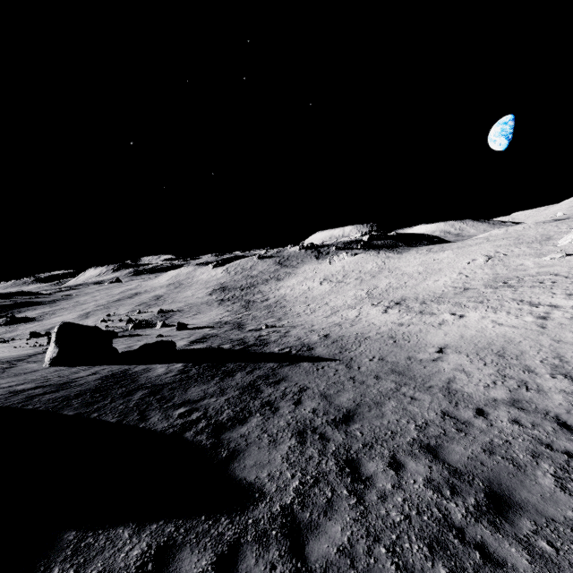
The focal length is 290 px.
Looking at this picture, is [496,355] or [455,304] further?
[455,304]

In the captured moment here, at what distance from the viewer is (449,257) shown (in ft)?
153

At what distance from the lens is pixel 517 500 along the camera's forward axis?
5.57 m

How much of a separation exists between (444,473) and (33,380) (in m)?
16.7

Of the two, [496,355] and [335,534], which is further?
[496,355]

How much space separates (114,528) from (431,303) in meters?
28.9

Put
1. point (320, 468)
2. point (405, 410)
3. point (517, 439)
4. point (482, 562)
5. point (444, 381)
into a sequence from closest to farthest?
point (482, 562)
point (320, 468)
point (517, 439)
point (405, 410)
point (444, 381)

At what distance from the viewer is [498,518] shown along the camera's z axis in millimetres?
5188

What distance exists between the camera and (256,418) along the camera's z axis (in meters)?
9.21

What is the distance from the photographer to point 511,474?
629 cm

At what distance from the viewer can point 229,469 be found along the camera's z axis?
6773 millimetres

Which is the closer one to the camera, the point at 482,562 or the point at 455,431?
the point at 482,562

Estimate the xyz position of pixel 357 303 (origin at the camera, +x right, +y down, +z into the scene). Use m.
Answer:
(9.53, 2.34, 38.34)

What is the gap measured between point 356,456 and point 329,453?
0.66m

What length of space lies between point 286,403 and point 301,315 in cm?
2678

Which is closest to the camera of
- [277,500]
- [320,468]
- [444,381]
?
[277,500]

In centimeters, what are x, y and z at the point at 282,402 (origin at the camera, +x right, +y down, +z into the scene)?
(-15, 419, 1034)

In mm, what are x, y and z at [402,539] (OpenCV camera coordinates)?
(1967, 4290, 4859)

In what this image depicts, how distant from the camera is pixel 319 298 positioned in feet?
159

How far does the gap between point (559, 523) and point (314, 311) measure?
34.0m

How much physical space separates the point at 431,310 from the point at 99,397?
24444 mm

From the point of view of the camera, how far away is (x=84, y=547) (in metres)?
4.75

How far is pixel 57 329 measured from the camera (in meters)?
17.2
